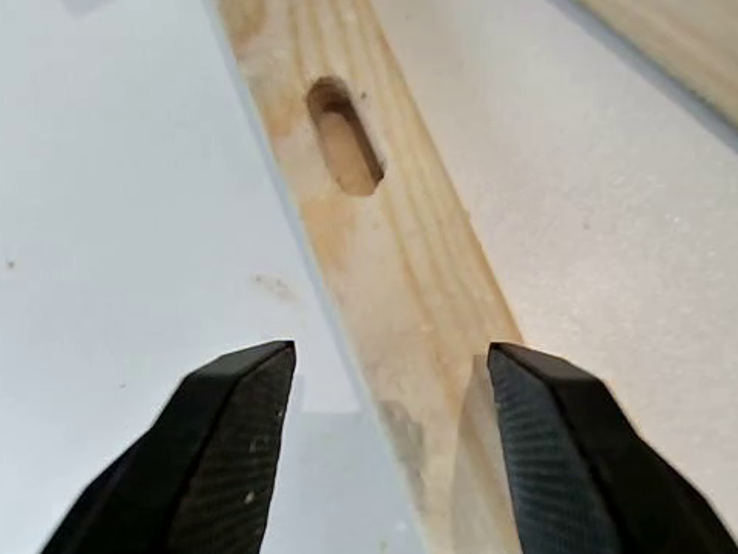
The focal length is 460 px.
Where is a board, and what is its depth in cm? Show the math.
Location: (421, 306)
Edge pixels: (330, 294), (476, 237)
Apparent span = √((476 − 330)² + (294 − 237)²) = 157 px
Actual span ≈ 3.7 cm
Depth = focal length × actual span / apparent span = 460 × 3.7 / 157 = 10.8 cm
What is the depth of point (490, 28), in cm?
12.8
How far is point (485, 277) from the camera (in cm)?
10.9
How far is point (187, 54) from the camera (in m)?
0.139
